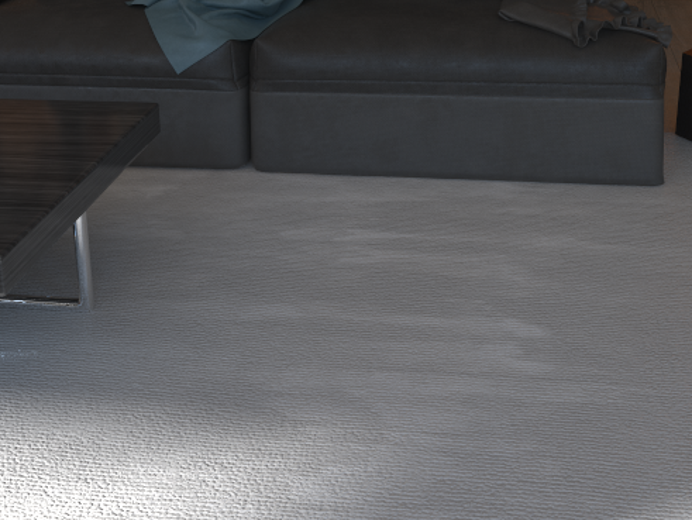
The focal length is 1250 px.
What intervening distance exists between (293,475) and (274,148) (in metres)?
1.43

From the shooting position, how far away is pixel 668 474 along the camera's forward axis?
1.94 metres

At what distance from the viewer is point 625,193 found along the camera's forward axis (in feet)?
10.1

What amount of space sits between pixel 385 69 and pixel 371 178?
28cm

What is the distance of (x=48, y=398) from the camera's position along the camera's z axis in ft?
7.06

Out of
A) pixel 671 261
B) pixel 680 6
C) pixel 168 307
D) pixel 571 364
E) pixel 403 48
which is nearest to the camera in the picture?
pixel 571 364

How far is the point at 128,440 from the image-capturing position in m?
2.03

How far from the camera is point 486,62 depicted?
308 centimetres

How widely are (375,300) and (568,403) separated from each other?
20.3 inches

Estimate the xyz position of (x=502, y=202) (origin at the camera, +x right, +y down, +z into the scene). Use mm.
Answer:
(374, -140, 3036)

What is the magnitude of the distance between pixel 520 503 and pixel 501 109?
4.74 feet

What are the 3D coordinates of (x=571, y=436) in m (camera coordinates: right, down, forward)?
(0.36, 0.28, 2.04)

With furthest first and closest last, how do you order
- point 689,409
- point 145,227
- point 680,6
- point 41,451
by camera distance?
point 680,6 → point 145,227 → point 689,409 → point 41,451

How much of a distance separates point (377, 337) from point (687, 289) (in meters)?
0.66

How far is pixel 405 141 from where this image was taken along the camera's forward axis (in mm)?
3166

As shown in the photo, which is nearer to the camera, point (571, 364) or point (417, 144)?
point (571, 364)

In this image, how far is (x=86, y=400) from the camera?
2.14 m

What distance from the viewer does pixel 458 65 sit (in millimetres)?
3086

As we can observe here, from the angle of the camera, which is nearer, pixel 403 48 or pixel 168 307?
pixel 168 307

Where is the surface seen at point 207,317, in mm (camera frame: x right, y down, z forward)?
(-271, 113, 2441)

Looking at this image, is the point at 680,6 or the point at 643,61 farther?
the point at 680,6

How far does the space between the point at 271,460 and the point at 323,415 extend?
0.54 ft

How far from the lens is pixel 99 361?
7.44ft
